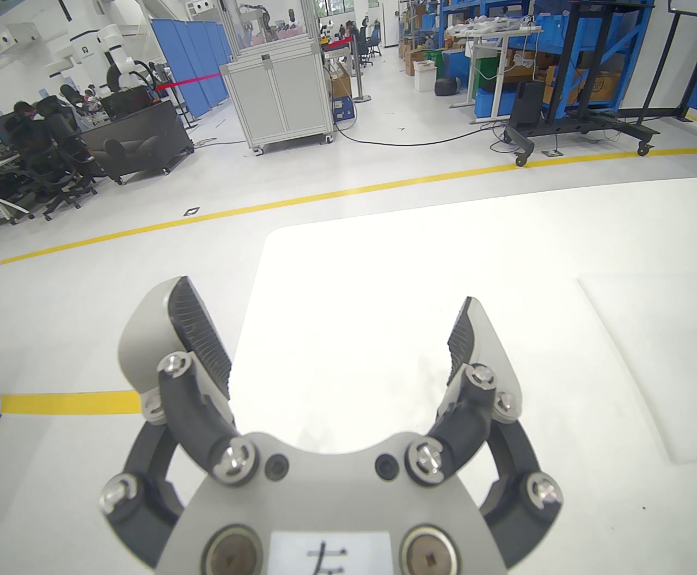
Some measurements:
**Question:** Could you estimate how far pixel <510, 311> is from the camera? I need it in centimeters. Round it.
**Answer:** 29

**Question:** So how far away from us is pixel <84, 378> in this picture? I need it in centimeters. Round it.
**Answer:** 122

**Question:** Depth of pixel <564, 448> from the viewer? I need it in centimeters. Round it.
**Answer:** 20

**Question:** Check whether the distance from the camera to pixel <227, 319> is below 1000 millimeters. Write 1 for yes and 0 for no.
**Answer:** 0

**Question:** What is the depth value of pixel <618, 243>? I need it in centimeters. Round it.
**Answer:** 33

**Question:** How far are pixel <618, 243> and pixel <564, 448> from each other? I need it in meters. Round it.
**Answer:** 0.31

